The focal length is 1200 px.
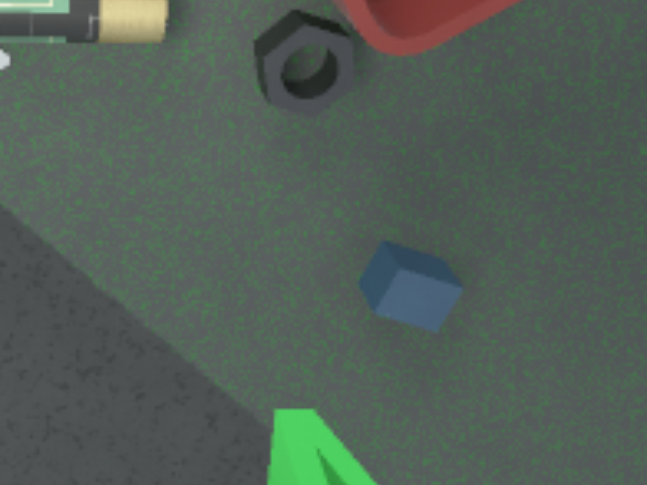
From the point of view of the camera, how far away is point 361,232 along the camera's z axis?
0.501 m

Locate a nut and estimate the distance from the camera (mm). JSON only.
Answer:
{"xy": [321, 80], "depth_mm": 453}

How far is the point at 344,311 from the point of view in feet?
1.704

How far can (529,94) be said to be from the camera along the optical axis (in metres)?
0.489

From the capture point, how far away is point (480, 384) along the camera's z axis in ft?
1.830

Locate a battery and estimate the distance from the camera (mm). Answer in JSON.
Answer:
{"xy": [64, 11], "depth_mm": 400}
